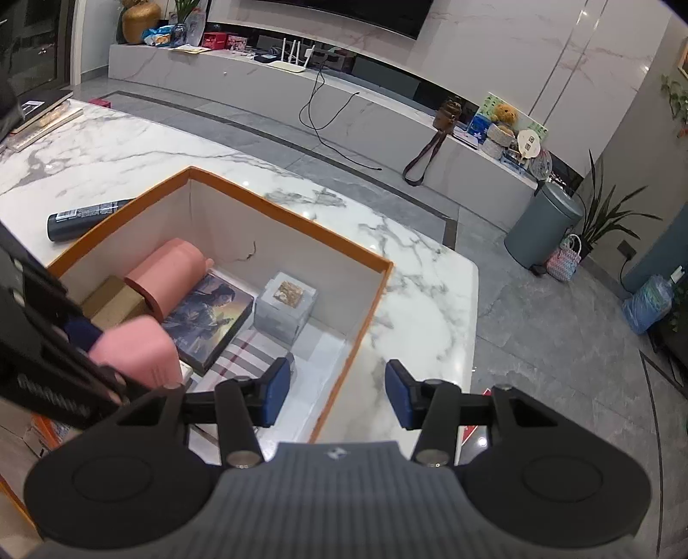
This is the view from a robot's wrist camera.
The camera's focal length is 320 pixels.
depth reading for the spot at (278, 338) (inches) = 12.0
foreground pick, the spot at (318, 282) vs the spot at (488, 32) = spot at (318, 282)
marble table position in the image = (128, 145)
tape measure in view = No
